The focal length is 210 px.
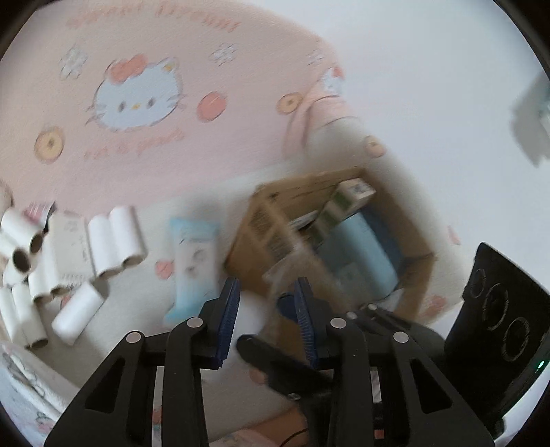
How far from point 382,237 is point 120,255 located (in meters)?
0.45

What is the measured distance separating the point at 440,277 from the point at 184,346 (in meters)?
0.46

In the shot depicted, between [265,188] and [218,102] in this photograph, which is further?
[218,102]

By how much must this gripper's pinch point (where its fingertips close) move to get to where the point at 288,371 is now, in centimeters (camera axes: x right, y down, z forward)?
(1.5, 9.6, 3.1)

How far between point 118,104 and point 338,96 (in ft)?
1.66

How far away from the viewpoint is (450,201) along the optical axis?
14.14 inches

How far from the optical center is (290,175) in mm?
547

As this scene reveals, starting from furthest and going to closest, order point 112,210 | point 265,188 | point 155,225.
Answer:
point 155,225
point 112,210
point 265,188

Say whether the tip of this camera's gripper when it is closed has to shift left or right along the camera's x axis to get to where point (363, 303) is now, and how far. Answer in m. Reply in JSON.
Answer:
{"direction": "right", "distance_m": 0.160}

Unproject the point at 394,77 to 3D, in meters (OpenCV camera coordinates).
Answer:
(0.318, -0.394, 0.376)

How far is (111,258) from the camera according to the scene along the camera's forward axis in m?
0.24

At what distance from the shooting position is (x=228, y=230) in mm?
399

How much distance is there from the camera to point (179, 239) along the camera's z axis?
1.013 ft

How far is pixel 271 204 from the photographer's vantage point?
0.21 m

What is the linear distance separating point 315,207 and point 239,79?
0.33 metres

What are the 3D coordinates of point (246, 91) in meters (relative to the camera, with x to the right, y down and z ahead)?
(-0.059, -0.318, 0.414)

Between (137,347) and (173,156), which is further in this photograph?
(173,156)

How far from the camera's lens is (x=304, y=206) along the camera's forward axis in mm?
345

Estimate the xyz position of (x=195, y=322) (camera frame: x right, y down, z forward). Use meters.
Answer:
(-0.032, 0.039, 0.078)

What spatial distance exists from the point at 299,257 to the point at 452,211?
42.6 cm

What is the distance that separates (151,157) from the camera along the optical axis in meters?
0.36

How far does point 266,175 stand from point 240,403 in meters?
0.49

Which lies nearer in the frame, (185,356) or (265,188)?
(185,356)

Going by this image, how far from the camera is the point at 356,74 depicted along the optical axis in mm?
433

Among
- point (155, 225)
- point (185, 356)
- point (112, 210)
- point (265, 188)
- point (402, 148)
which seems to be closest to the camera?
point (185, 356)

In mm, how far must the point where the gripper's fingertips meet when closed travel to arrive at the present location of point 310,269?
66

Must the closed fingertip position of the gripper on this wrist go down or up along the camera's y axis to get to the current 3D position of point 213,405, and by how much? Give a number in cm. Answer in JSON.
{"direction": "down", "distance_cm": 21.4}
